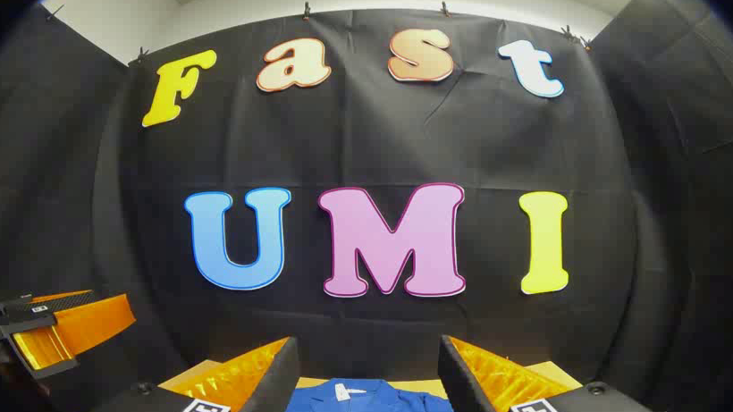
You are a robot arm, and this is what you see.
What is the distance between the camera and the surface at (408, 371)?

around 638 mm

Does the surface at (295, 212) lie beyond 1300 mm of the camera? Answer yes or no.

no

how far away is the surface at (347, 95) from the camera in this shot

around 734 mm

If I drew a straight line from the surface at (408, 371) to the surface at (128, 199), how long would it be?

around 1031 mm

How far back from the lens is the surface at (498, 85)?

around 711 mm

Compute the depth of the surface at (249, 222) in camera coordinates.

around 698 mm

Checking: how far is the surface at (128, 199) from my camera right now?

around 690 mm

